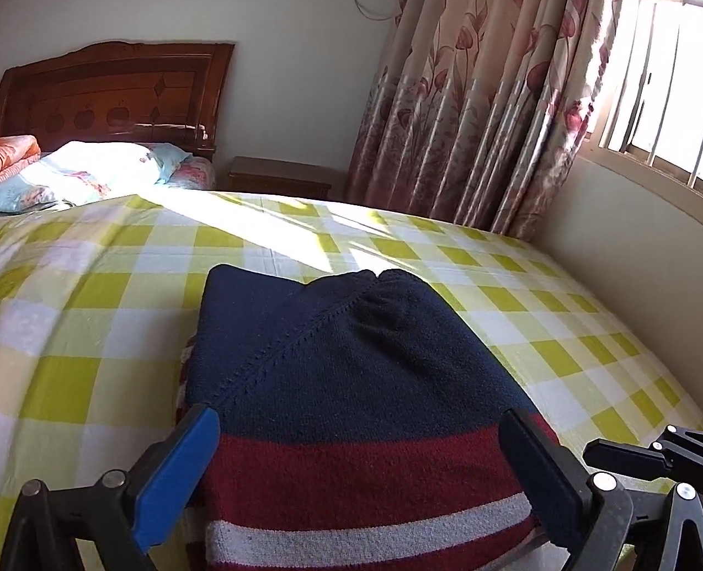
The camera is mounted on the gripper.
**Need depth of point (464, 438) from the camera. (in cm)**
approx. 15.4 centimetres

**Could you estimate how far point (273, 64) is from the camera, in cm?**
approx. 141.3 centimetres

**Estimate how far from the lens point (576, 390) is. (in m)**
approx. 0.275 metres

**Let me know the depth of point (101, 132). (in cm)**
approx. 120.9 centimetres

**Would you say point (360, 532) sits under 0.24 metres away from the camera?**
yes

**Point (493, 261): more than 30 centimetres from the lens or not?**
yes

